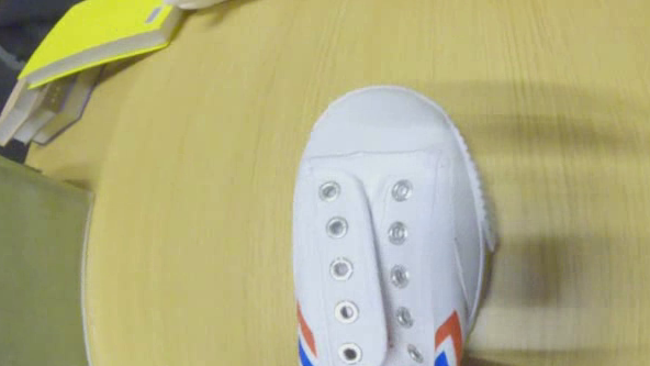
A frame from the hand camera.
Question: Depth of the spot at pixel <245, 201> minus depth of the spot at pixel <361, 344>?
Answer: approx. 9.8 cm

Question: Depth of the spot at pixel <317, 37> minus depth of the spot at pixel <395, 350>?
Answer: approx. 13.8 cm

Question: Depth of the spot at pixel <280, 50> minus depth of the spot at pixel <329, 204>?
Answer: approx. 12.9 cm

Question: Find out if the spot at pixel <602, 114> is farther than 30 cm from the camera
Answer: no

Question: Measure the spot at pixel <602, 114> to the spot at pixel <245, 201>, straight line.
Answer: approx. 22.4 cm

Question: Estimate the true distance between the spot at pixel <280, 50> and the spot at pixel <329, 204>.
Answer: approx. 19.6 cm

Question: dist the spot at pixel <317, 37> to the spot at pixel <361, 344>?
Answer: approx. 25.4 cm

